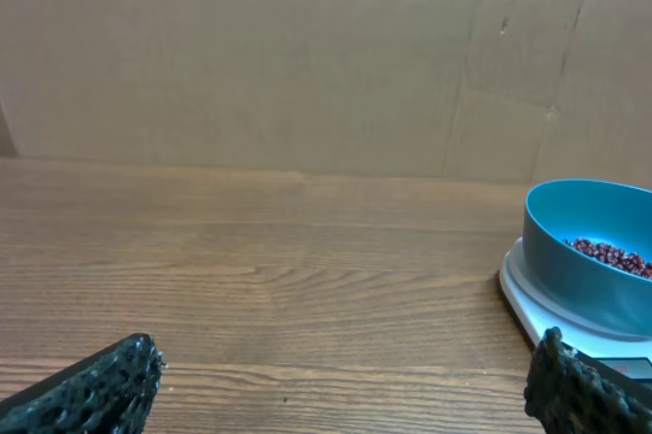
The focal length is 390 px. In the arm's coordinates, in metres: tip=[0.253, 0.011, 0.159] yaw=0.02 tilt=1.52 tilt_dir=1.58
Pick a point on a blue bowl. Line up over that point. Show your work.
Blue bowl: pixel (618, 215)
Where the gripper would land: below the picture
Error right in the picture ≈ 0.271 m
Error up in the picture ≈ 0.267 m
Picture right, in the arm's axes = (cos(yaw), sin(yaw)) = (cos(0.02), sin(0.02)) = (1.000, 0.020)
Picture up, in the arm's axes = (-sin(yaw), cos(yaw)) = (-0.020, 1.000)
Move = error right × picture right + error up × picture up = 0.271 × (1.000, 0.020) + 0.267 × (-0.020, 1.000) = (0.266, 0.272) m
Goal = tip + move = (0.253, 0.011) + (0.266, 0.272) = (0.519, 0.283) m
Length of the move = √(0.266² + 0.272²) = 0.380 m
Lined up before moving (within 0.02 m)? 0.380 ≥ 0.02, so no
